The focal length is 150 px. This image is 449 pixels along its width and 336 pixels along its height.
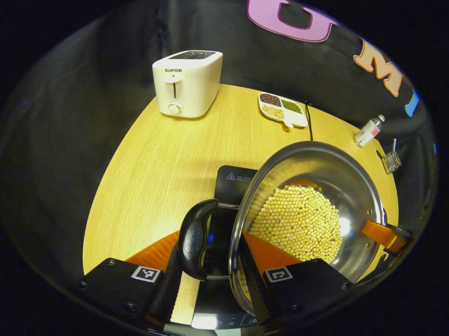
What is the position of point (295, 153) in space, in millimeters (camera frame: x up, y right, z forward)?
(20, 83, 161)

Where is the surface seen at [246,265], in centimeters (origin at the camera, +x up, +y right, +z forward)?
(-8.1, 1.8, 8.7)

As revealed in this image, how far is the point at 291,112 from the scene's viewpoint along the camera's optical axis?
393 mm

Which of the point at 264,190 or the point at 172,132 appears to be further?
the point at 172,132

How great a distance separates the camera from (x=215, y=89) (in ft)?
1.13

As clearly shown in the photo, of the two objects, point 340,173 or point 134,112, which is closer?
point 340,173

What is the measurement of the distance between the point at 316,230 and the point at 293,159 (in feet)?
0.43

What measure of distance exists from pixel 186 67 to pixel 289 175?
26.0 centimetres

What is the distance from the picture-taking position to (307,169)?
0.637 ft

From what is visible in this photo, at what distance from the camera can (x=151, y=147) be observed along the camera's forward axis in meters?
0.27

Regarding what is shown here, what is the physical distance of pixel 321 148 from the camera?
0.17 m

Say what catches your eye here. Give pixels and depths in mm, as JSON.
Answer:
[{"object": "cooktop", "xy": [232, 179], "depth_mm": 213}, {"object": "toaster", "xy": [187, 84], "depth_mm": 234}]

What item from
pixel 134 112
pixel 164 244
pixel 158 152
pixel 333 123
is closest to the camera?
pixel 164 244

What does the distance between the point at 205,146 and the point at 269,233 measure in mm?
212

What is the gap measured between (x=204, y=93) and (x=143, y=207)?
0.27 metres

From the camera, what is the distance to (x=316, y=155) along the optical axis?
17.5cm

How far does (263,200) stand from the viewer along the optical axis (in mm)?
189

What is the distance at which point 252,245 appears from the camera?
107 mm
